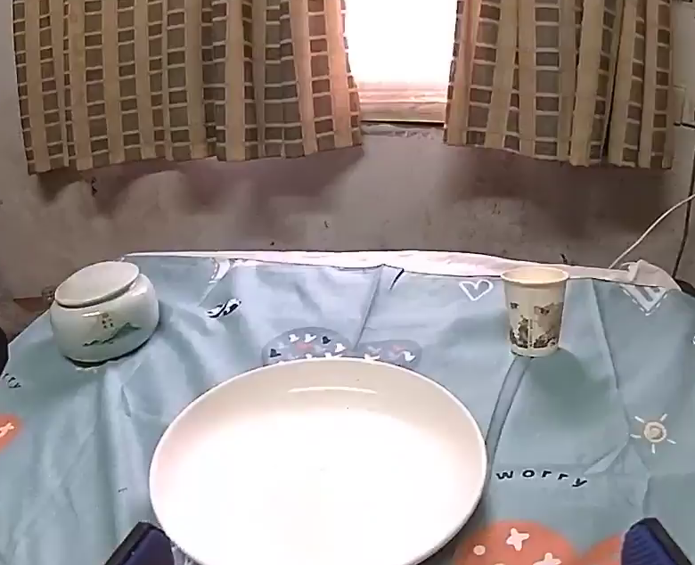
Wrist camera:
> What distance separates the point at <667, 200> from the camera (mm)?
1088 mm.
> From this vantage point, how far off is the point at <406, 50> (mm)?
1125 mm.
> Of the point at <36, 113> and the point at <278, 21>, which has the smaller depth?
The point at <278, 21>.
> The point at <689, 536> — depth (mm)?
309 mm.
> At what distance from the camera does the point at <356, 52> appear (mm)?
1137 mm.
